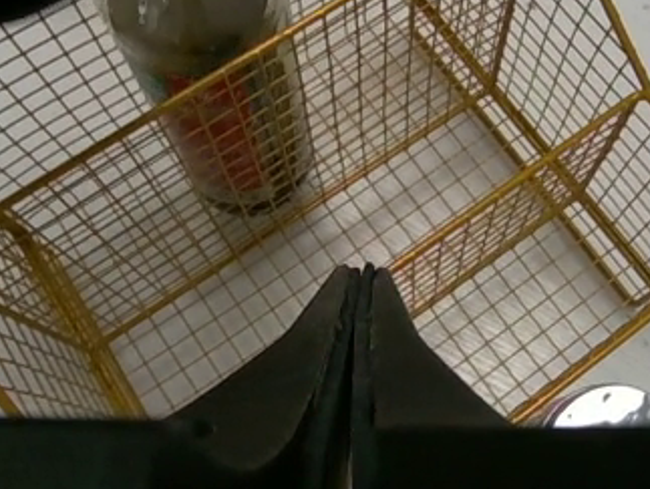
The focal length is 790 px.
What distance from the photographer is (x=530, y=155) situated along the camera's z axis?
17.76 inches

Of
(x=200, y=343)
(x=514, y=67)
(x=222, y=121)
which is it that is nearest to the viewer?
(x=222, y=121)

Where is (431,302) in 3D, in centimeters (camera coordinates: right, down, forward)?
(5.8, 3.1, 42.2)

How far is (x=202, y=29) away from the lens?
25.5 centimetres

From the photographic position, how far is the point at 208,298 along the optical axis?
439 millimetres

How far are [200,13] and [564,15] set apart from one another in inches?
11.83

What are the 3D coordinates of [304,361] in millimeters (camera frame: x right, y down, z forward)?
(-2, 14, 98)

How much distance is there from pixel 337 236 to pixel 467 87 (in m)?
0.120

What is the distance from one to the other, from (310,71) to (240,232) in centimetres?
11.0

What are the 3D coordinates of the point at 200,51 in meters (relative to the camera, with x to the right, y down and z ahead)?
(-0.041, -0.064, 0.261)

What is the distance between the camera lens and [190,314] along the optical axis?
437mm

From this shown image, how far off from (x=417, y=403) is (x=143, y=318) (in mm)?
363

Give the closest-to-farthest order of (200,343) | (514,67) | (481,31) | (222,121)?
(222,121)
(481,31)
(200,343)
(514,67)

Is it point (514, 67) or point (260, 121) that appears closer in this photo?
point (260, 121)

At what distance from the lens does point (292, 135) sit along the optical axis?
0.352 meters

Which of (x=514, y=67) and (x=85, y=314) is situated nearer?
(x=85, y=314)

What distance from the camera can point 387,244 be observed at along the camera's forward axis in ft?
1.449

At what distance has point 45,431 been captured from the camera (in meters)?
0.035

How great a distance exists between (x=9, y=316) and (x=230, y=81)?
12.9 centimetres

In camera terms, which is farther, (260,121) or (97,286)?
(97,286)

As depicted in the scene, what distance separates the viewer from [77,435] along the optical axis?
0.115 feet

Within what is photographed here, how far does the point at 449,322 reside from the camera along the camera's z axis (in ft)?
1.407

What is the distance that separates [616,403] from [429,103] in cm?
24.3
